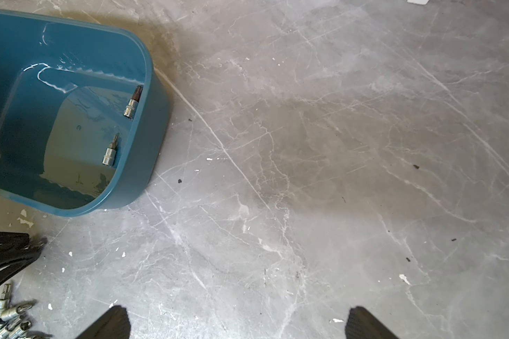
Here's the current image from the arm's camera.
Operator: Compute the distance along the gripper's forward axis from the finger tips to the storage box @ <141, 178>. Report lengths in cm. Roughly is fine. Reply in plain English.
Robot: 15 cm from the fingertips.
Operator: The gripper needs to line up with the storage box @ <141, 178>; what side-to-side move does that take? Report lengths in cm. Roughly is fine. Reply in plain English.
Robot: 9 cm left, more or less.
